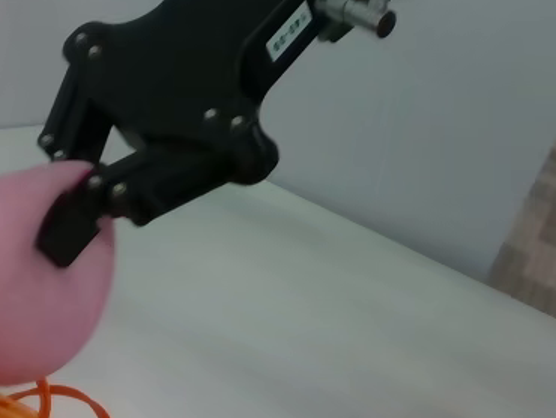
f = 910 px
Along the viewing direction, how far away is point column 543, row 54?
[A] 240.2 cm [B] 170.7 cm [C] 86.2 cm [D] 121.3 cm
C
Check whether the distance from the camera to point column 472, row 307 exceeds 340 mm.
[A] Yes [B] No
A
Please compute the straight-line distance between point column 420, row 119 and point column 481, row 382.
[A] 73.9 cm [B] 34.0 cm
B
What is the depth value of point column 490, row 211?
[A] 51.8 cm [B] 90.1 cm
B
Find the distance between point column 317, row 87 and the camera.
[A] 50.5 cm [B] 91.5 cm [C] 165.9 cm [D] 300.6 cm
B
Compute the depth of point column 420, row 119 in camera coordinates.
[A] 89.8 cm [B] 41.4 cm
A
